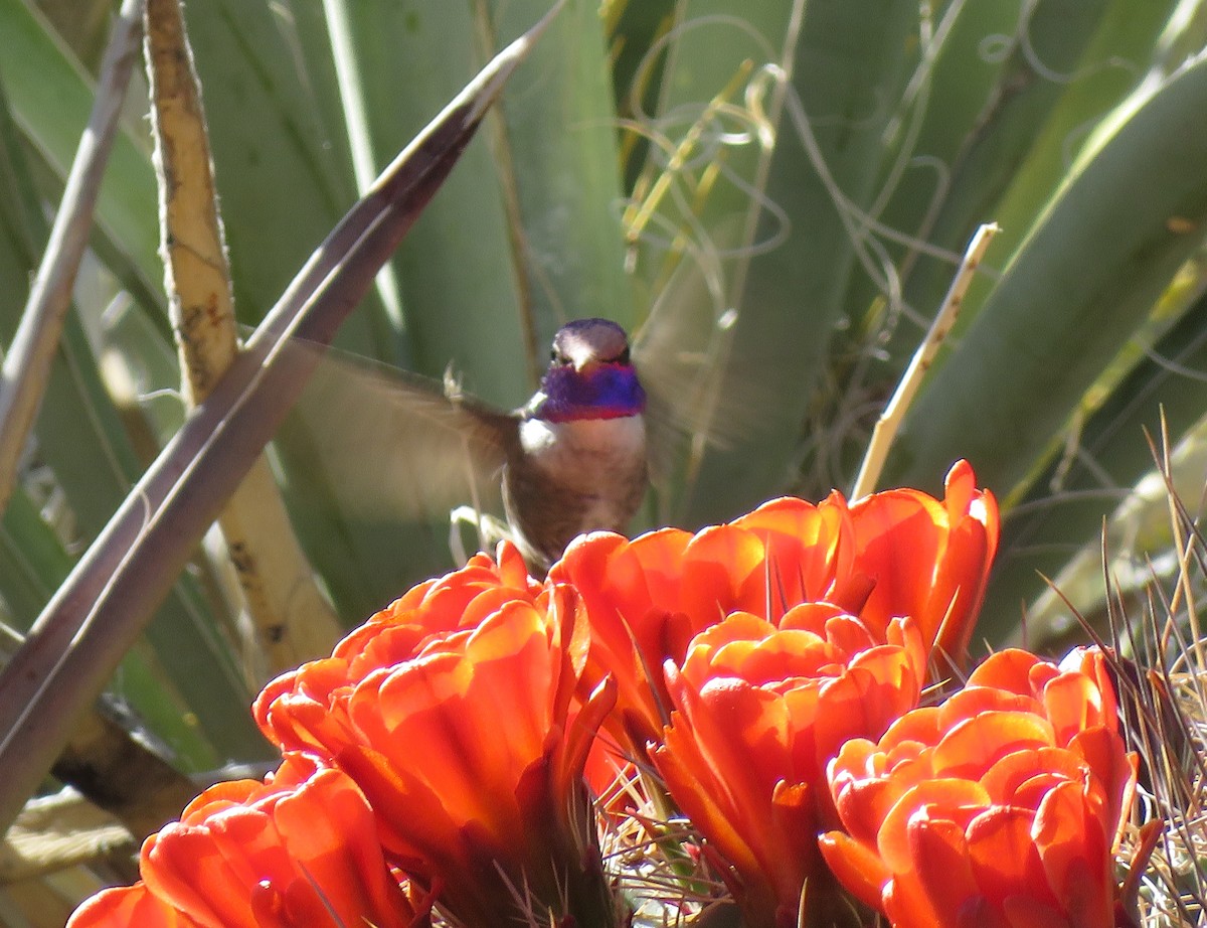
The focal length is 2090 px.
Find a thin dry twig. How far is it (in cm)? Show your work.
Pixel: (918, 365)
Opposite edges: (853, 498), (991, 222)
Size in the image = sqrt((991 - 853)^2 + (498 - 222)^2) = 309 px
Actual size: about 4.8 cm
Depth = focal length * actual size / size in the image = 2090 * 4.8 / 309 = 32.5 cm
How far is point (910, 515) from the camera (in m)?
0.274
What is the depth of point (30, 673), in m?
0.306
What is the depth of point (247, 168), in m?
0.451
